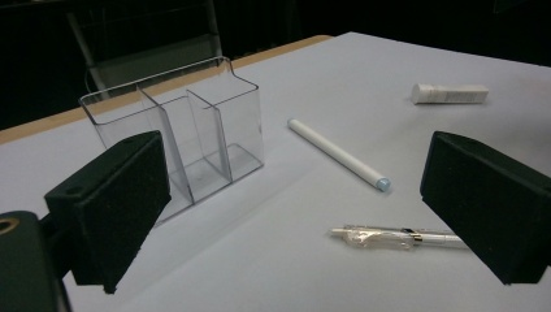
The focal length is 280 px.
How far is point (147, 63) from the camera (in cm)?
171.6
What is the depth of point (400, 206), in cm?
23.9
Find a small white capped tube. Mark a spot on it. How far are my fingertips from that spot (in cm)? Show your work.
Where the fingertips would meet: at (301, 172), depth ≈ 11.2 cm
Small white capped tube: at (450, 92), depth ≈ 36.4 cm
Forward = object depth − fingertip depth = 36.4 − 11.2 = 25.2 cm
Right of the fingertips ≈ 21.9 cm
Down from the fingertips ≈ -8.8 cm
Straight-line distance = √(forward² + right² + down²) = √(25.2² + 21.9² + (-8.8)²) = 34.5 cm
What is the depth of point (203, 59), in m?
1.94
